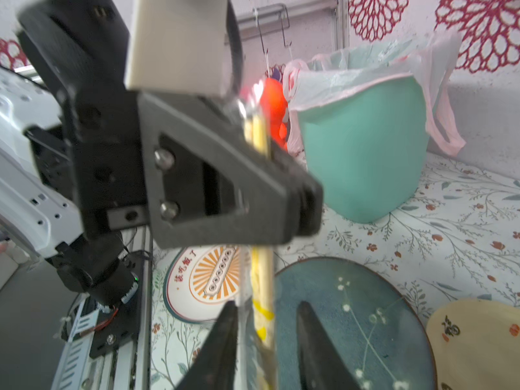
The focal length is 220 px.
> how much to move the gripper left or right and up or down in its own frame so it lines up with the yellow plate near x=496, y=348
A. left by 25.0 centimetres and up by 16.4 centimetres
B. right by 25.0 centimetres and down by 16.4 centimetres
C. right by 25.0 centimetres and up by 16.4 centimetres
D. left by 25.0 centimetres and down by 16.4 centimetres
B. right by 25.0 centimetres and down by 16.4 centimetres
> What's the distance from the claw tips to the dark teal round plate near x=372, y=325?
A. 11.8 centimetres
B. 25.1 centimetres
B. 25.1 centimetres
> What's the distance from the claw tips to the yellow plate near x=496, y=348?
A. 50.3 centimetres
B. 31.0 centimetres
B. 31.0 centimetres
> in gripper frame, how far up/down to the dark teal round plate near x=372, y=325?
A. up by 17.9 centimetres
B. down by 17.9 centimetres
B. down by 17.9 centimetres
